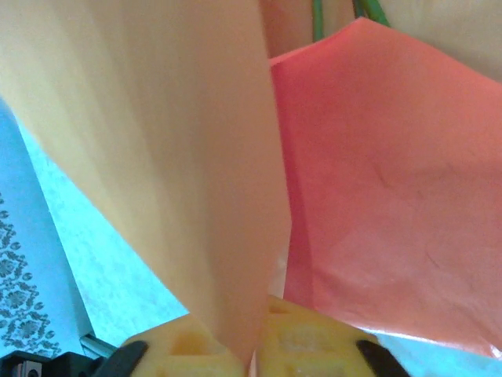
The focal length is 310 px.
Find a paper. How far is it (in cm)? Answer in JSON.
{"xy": [391, 126], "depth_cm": 14.1}
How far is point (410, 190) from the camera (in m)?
0.144
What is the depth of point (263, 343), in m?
0.065
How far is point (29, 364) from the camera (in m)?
0.129
